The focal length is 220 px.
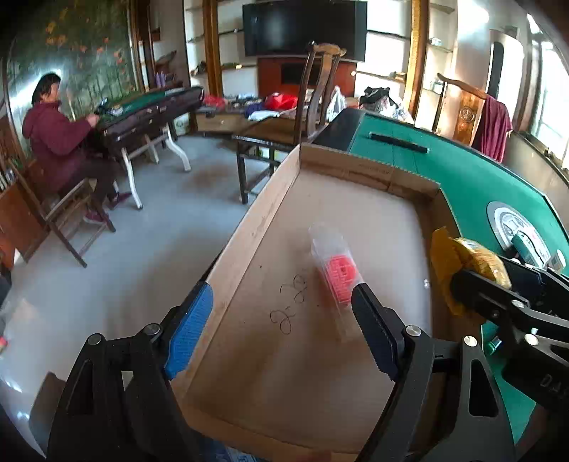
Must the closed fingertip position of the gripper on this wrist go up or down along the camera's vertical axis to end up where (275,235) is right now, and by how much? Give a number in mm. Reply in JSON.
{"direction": "up", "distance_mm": 32}

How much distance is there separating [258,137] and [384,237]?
101.3cm

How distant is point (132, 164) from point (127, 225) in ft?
3.740

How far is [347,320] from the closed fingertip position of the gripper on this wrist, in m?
0.062

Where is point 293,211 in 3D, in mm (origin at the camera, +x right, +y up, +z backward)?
(13, 22, -231)

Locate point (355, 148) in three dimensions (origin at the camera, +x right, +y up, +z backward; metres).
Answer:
(0.140, 0.161, -0.381)

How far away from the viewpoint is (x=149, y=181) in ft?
5.610

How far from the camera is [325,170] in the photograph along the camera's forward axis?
0.281m

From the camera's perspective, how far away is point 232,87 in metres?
2.219

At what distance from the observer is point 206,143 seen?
221.0 cm

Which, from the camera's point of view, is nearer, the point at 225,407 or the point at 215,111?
the point at 225,407

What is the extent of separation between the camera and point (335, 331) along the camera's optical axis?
146mm

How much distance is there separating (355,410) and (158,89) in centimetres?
332.7

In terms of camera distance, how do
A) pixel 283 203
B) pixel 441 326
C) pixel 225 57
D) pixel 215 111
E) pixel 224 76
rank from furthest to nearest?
pixel 224 76 > pixel 225 57 > pixel 215 111 > pixel 283 203 > pixel 441 326

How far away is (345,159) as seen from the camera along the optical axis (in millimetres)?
263

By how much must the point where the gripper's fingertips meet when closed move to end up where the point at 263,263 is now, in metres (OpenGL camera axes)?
(-0.015, 0.008, -0.055)

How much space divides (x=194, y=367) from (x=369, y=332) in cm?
11.5

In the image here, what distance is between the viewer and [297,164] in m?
0.276

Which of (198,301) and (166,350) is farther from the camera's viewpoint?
(198,301)

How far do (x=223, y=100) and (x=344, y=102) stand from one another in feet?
4.711

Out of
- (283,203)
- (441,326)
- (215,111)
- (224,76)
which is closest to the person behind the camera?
(441,326)

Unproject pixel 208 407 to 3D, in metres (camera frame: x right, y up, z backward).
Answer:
(-0.049, -0.116, -0.105)

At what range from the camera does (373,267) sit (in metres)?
0.186

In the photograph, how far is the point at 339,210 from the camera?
0.773ft

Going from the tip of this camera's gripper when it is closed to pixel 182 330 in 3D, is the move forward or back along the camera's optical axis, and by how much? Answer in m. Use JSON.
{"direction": "back", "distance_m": 0.056}

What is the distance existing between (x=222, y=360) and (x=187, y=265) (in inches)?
43.05

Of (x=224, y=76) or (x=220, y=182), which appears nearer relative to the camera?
(x=220, y=182)
